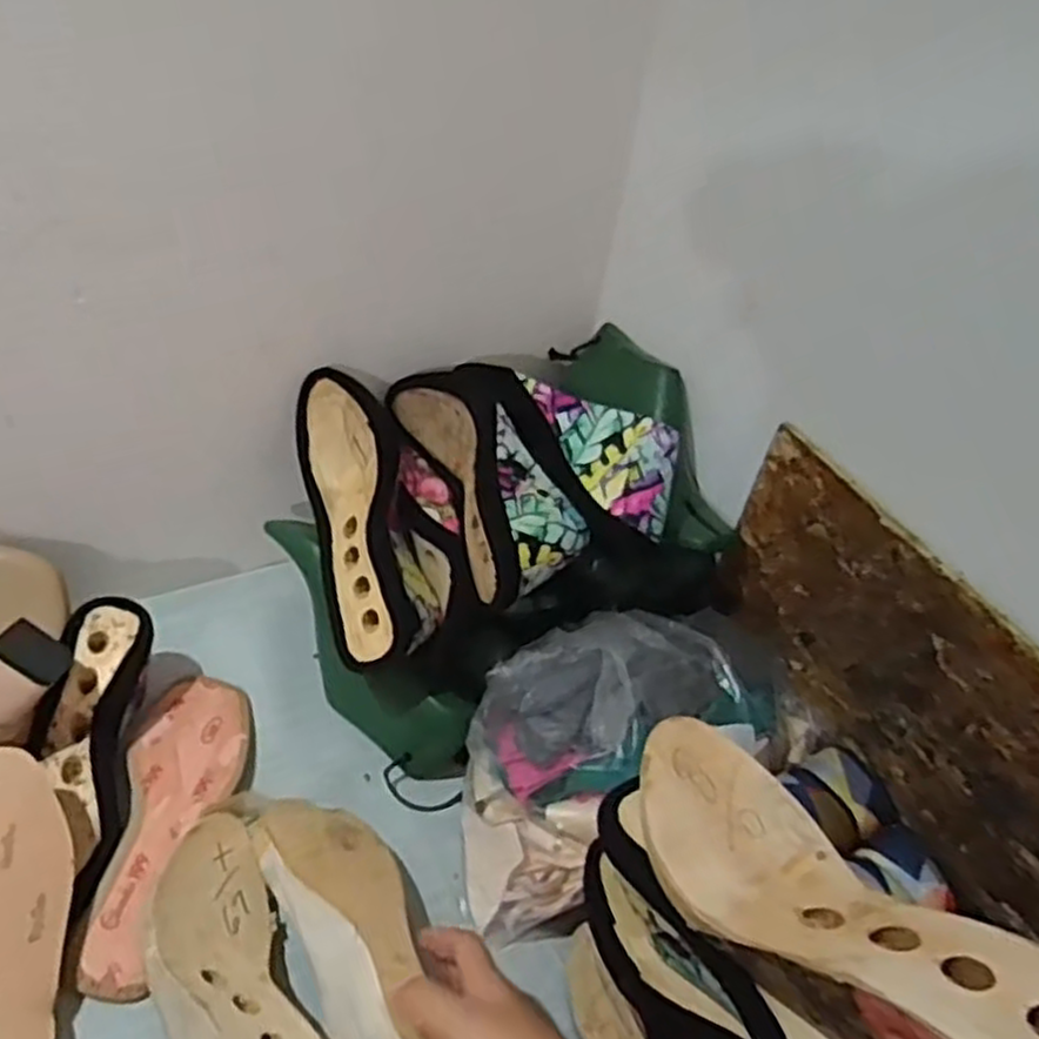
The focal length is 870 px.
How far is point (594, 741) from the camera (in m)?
0.558
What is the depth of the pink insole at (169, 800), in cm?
61.9
